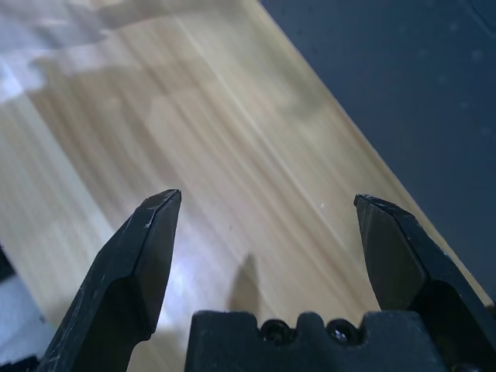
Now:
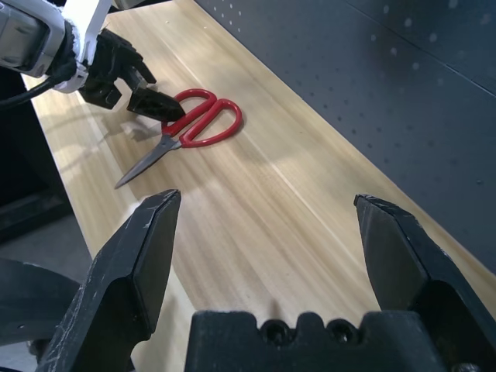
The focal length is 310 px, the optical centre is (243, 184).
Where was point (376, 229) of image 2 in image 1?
on the gripper
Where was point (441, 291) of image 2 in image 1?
on the gripper
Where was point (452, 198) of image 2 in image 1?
[350, 67]
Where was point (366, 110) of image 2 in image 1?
out of view
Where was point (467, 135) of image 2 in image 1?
out of view
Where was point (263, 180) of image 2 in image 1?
[158, 31]
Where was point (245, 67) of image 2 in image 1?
out of view
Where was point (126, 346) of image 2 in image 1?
on the gripper
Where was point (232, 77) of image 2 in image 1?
out of view
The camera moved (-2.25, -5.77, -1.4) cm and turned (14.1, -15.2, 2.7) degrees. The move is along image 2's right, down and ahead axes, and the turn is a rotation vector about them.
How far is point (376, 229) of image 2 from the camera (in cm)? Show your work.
In image 1: it moves with the camera, so can't triangulate
Depth ≈ 10.8 cm
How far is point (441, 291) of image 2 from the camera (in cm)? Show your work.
In image 1: it moves with the camera, so can't triangulate
Depth ≈ 7.7 cm
